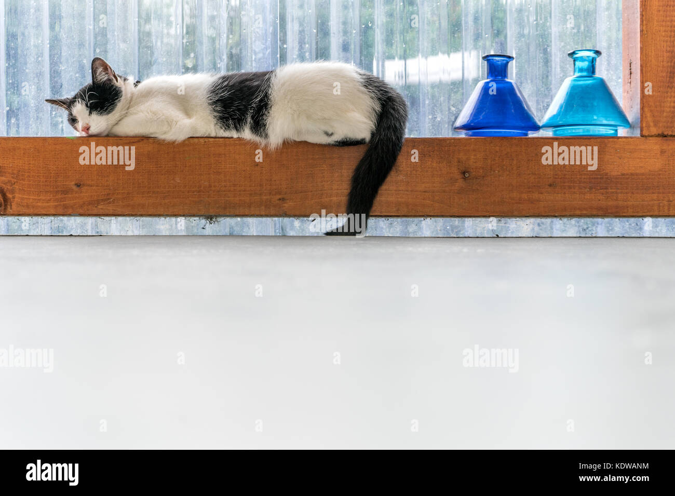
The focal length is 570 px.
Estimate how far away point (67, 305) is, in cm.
81.1
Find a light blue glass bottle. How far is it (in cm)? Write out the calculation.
Position in the image: (497, 105)
Edges: (495, 136), (499, 55)
Size in the image = √((499 − 495)² + (136 − 55)²) = 81 px
True size ≈ 10.5 cm
Depth = focal length × true size / size in the image = 570 × 10.5 / 81 = 73.9 cm
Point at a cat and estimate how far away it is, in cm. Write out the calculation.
Position in the image: (256, 113)
Edges: (48, 100), (404, 129)
Size in the image = √((404 − 48)² + (129 − 100)²) = 357 px
True size ≈ 45.7 cm
Depth = focal length × true size / size in the image = 570 × 45.7 / 357 = 73.0 cm
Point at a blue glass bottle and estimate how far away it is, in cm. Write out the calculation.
Position in the image: (584, 102)
Edges: (583, 49), (586, 136)
Size in the image = √((586 − 583)² + (136 − 49)²) = 87 px
True size ≈ 11.1 cm
Depth = focal length × true size / size in the image = 570 × 11.1 / 87 = 72.7 cm
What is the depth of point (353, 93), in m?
0.733
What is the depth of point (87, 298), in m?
0.811
